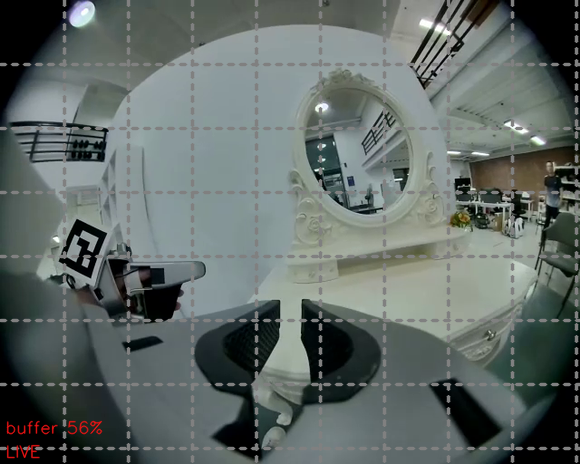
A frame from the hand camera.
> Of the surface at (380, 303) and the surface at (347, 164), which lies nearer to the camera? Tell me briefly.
The surface at (380, 303) is closest.
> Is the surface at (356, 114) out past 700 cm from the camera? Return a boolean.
false
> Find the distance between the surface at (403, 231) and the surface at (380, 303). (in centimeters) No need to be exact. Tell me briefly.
I'd say 35 cm.
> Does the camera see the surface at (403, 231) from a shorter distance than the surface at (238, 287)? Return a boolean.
true
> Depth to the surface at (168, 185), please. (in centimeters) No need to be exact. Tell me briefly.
Maybe 70 cm.
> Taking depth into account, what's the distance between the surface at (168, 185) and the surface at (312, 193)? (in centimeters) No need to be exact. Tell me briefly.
I get 92 cm.
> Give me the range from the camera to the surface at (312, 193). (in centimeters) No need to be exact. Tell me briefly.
Maybe 51 cm.
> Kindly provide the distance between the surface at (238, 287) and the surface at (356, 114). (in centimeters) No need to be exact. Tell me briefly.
roughly 628 cm
